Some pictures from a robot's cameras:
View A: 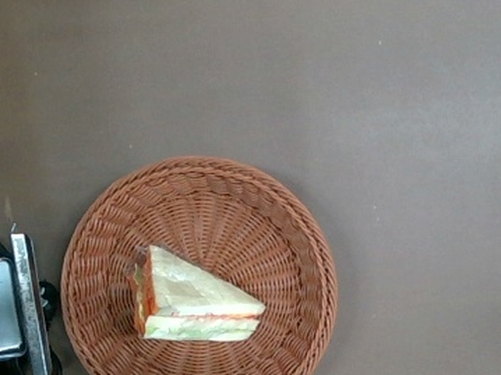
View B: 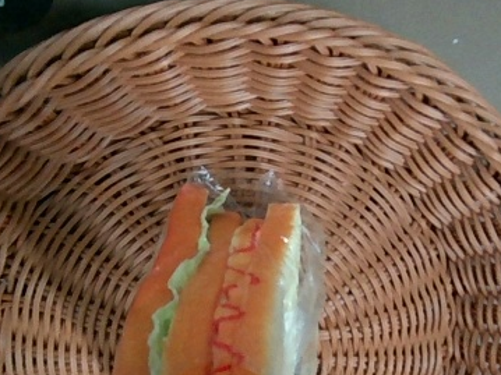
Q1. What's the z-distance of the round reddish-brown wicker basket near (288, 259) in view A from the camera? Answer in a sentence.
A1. The round reddish-brown wicker basket near (288, 259) in view A sits 60.2cm from the camera.

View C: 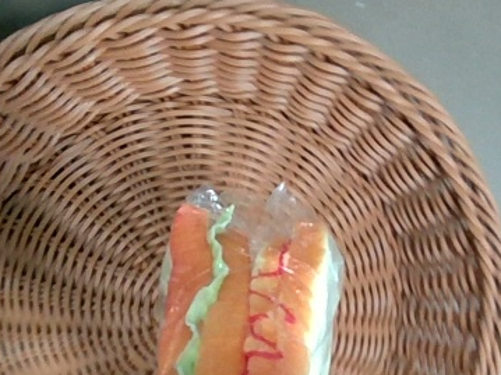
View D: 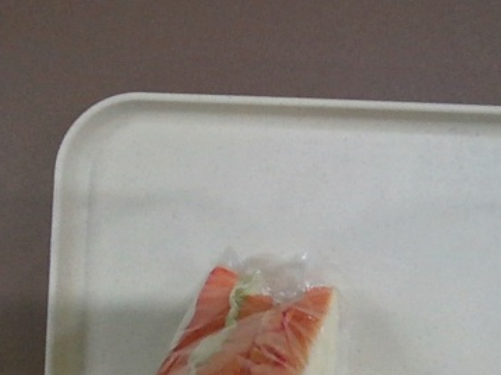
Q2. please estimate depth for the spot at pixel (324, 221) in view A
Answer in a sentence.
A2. Measured from the camera, the spot at pixel (324, 221) in view A is 61.9cm away.

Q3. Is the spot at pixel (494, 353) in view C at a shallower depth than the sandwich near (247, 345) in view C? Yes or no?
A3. No.

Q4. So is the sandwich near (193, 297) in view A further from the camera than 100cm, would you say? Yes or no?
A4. No.

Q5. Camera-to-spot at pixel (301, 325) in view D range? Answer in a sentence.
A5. The spot at pixel (301, 325) in view D sits 16.8cm from the camera.

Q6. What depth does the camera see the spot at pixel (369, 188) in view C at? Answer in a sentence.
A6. The spot at pixel (369, 188) in view C lies at roughly 28.3cm from the camera.

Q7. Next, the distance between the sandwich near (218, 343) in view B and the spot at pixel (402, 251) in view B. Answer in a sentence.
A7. The direct distance between the sandwich near (218, 343) in view B and the spot at pixel (402, 251) in view B works out to 13.0cm.

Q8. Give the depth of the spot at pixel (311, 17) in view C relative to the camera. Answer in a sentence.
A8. Looking through the camera, the spot at pixel (311, 17) in view C is about 23.5cm away.

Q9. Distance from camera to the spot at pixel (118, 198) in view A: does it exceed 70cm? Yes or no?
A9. No.

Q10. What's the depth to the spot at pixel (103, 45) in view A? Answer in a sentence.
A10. The spot at pixel (103, 45) in view A has a depth from the camera of 62.3cm.

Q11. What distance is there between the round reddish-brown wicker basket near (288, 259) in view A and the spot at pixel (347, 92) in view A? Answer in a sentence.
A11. The segment joining the round reddish-brown wicker basket near (288, 259) in view A and the spot at pixel (347, 92) in view A has a length of 19.9cm.

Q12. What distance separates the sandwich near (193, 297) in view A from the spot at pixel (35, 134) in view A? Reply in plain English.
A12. Straight-line distance, the sandwich near (193, 297) in view A to the spot at pixel (35, 134) in view A: 26.6cm.

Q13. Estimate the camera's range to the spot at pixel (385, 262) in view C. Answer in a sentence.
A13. The spot at pixel (385, 262) in view C sits 28.4cm from the camera.

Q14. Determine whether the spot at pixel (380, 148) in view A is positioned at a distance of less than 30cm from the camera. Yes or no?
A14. No.

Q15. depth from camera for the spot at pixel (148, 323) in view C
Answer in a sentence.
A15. The camera is separated from the spot at pixel (148, 323) in view C by 27.3cm.

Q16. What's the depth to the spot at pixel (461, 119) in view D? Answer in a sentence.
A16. The distance between the lens and the spot at pixel (461, 119) in view D is 22.3cm.

